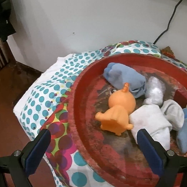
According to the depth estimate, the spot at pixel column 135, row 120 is 152 millimetres from the camera.
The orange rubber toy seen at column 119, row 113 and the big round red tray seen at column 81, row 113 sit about 81 millimetres from each other.
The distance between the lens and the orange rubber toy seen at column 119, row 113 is 147 millimetres.
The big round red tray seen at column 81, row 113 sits 203 millimetres from the camera.
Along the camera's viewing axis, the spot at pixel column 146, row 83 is 202 millimetres out.
